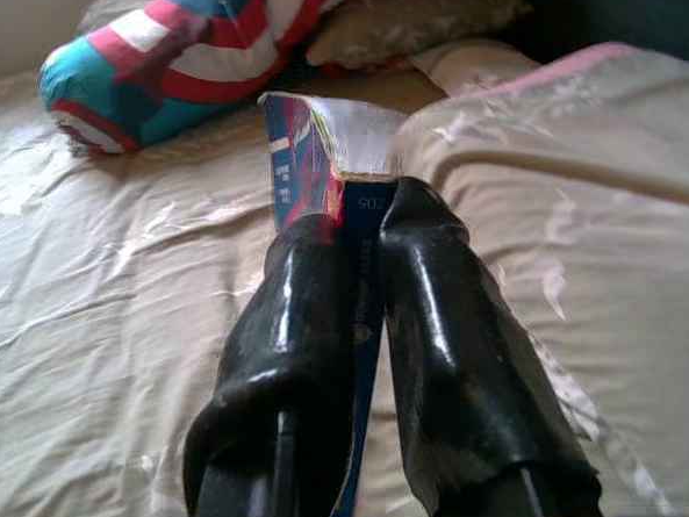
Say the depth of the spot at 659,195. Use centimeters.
43.1 centimeters, roughly.

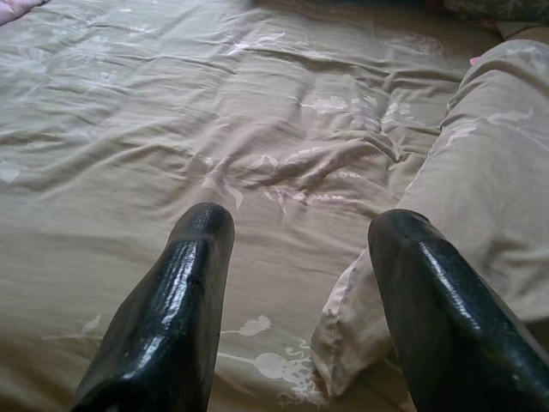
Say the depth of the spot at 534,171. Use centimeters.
36.7 centimeters, roughly.

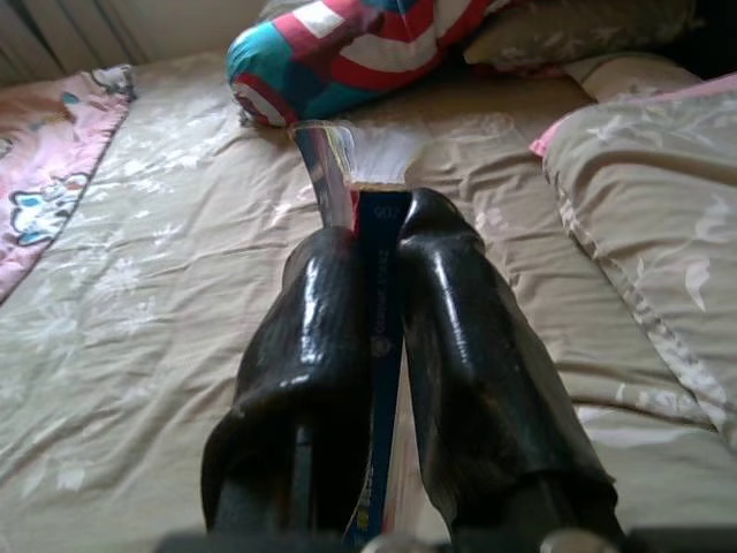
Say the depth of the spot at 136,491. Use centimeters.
44.6 centimeters, roughly.

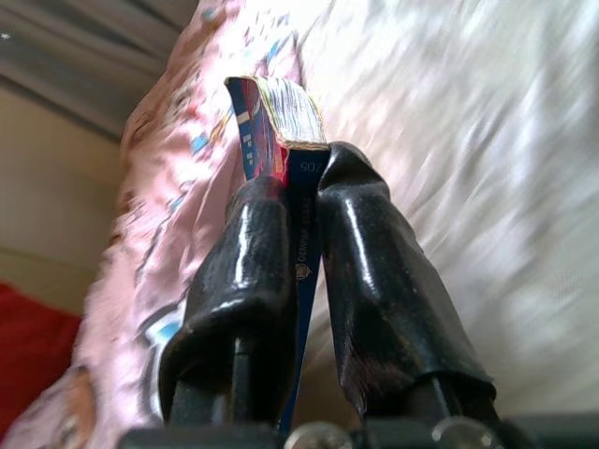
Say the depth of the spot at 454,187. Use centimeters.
22.2 centimeters, roughly.

